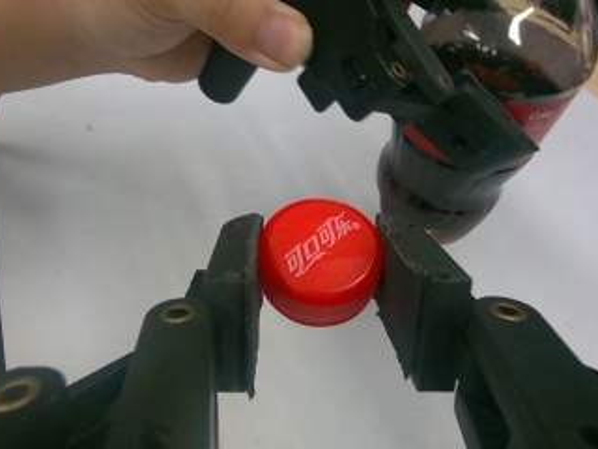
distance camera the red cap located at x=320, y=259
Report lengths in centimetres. 8.6 centimetres.
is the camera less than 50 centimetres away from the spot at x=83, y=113 Yep.
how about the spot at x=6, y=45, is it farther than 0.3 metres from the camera Nope.
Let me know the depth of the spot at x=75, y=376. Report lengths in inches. 9.0 inches.
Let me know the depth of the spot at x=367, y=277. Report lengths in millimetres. 86 millimetres.
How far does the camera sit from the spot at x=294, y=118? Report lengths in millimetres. 340 millimetres.
